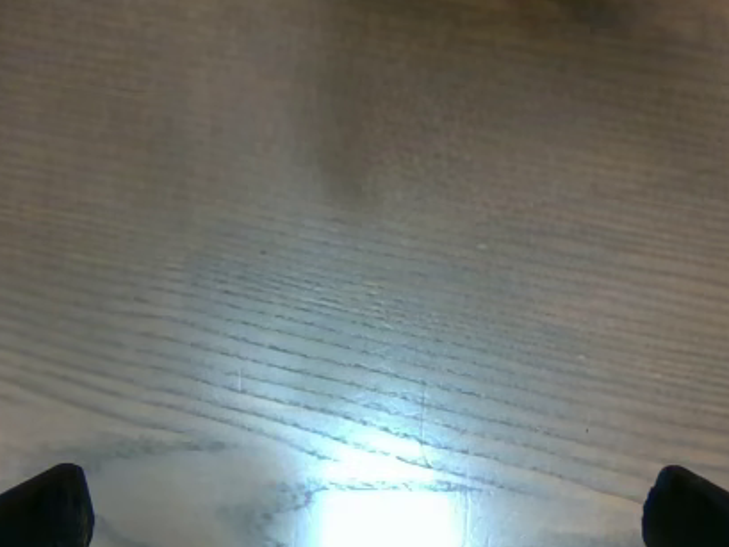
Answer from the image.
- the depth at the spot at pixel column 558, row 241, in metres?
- about 0.217m
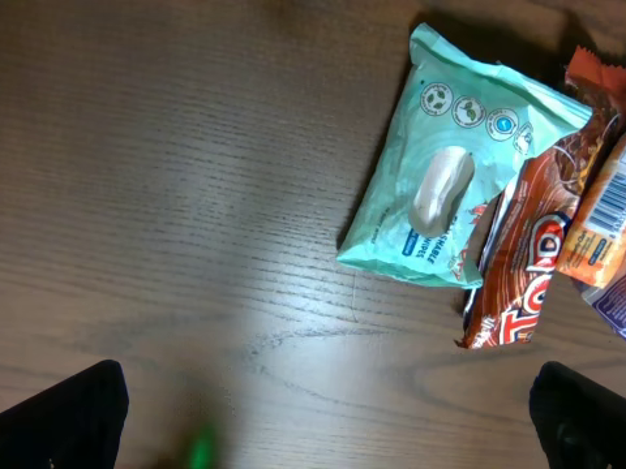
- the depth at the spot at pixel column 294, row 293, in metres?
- about 0.264m
